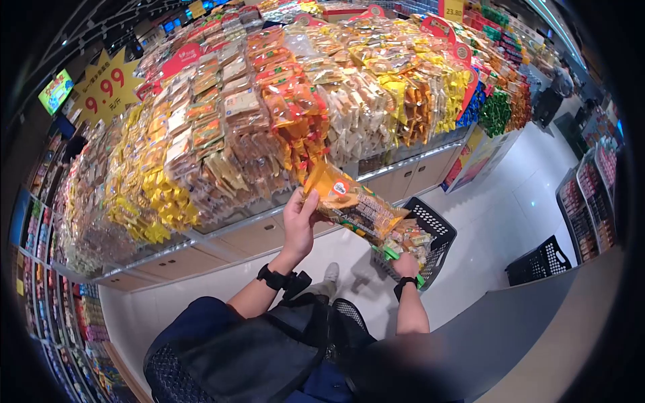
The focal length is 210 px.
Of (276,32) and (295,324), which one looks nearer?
(295,324)

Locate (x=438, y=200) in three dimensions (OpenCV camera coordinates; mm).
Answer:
(1062, 13, 1555)

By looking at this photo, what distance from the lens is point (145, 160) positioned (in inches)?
23.66

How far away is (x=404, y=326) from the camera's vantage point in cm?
38.7

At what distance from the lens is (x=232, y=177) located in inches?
27.99

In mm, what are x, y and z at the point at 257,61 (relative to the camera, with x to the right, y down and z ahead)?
(-249, -594, 725)

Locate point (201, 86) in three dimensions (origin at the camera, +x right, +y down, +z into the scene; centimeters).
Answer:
(-46.9, -46.6, 66.5)

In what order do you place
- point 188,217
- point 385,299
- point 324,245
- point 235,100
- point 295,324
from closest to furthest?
1. point 295,324
2. point 235,100
3. point 188,217
4. point 385,299
5. point 324,245

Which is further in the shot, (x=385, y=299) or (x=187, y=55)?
(x=385, y=299)

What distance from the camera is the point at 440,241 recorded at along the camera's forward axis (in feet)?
3.655

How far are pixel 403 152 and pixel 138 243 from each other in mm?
1519

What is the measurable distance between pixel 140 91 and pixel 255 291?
1.368 metres

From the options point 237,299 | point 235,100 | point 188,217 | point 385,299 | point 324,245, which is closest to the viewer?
point 237,299

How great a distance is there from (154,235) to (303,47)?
3.711ft

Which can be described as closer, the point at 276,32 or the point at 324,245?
the point at 276,32

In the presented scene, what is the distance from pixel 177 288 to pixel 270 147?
148.9 cm

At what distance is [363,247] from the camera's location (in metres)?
1.507

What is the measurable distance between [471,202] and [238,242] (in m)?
1.881

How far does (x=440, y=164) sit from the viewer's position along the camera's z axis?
123.1 cm

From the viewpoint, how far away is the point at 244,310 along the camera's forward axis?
34.4 cm

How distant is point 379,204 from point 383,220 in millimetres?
29

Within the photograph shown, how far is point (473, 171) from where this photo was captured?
1.320 meters

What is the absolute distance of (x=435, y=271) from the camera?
0.878m
